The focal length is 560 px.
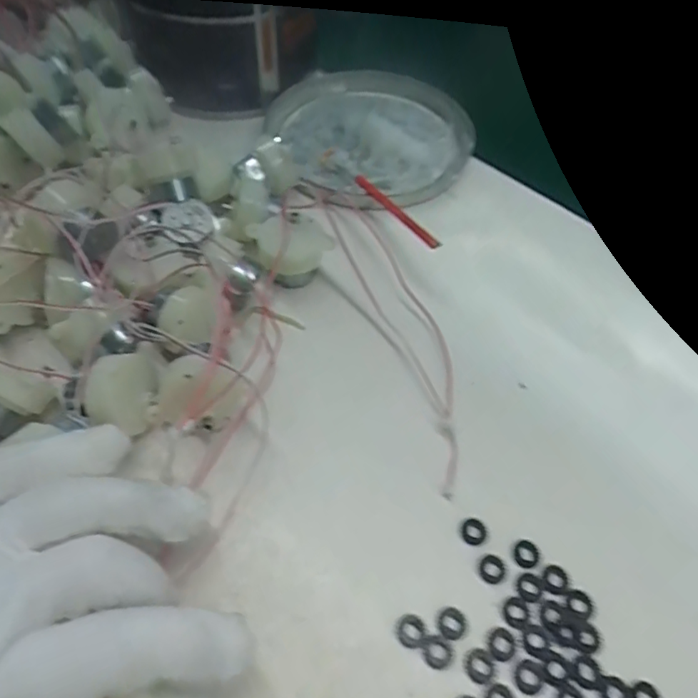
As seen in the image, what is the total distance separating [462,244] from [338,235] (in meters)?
0.075

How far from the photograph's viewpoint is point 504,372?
26.2 cm

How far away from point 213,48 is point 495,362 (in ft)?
0.857

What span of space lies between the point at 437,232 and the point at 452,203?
1.03 inches

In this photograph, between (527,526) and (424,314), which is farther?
(424,314)

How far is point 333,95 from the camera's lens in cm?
39.3

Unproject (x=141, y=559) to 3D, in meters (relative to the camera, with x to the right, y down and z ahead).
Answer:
(-0.064, 0.065, 0.171)

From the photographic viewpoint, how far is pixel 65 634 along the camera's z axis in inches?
5.78

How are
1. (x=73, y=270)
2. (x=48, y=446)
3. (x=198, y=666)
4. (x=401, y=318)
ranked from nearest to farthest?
(x=198, y=666), (x=48, y=446), (x=73, y=270), (x=401, y=318)

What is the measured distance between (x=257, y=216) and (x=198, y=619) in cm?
18.6

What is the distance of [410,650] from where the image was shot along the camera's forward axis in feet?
0.627

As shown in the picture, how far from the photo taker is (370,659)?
0.189 meters

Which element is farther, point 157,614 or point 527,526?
point 527,526

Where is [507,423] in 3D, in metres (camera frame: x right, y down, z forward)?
(0.070, 0.033, 0.247)

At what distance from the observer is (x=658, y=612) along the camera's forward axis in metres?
0.203

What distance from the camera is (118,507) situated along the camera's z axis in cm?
17.5

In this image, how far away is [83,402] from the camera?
21.9 centimetres

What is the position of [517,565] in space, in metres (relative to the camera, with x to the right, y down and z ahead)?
(0.064, 0.082, 0.210)

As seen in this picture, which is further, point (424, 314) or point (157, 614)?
point (424, 314)

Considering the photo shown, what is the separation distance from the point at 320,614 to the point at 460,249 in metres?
0.199

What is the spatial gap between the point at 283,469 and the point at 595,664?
0.131 metres

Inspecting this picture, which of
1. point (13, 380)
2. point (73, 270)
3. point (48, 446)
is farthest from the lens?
point (73, 270)

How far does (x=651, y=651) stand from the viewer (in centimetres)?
19.4
